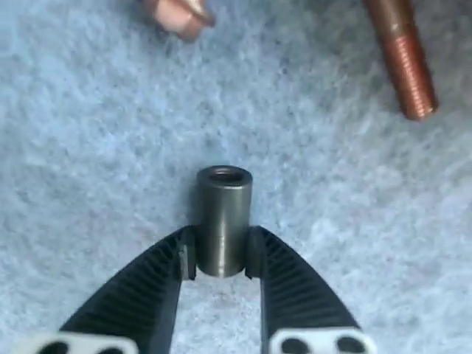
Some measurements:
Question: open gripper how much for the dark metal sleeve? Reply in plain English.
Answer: In reality, the dark metal sleeve is 0.016 m wide.

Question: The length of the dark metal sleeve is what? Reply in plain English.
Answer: Lengthwise, the dark metal sleeve comes in at around 0.037 m.

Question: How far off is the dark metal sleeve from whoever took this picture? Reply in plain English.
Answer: In camera coordinates, the dark metal sleeve has a depth of 0.102 m.

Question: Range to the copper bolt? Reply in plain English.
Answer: The z-distance from the camera to the copper bolt is 0.091 m.

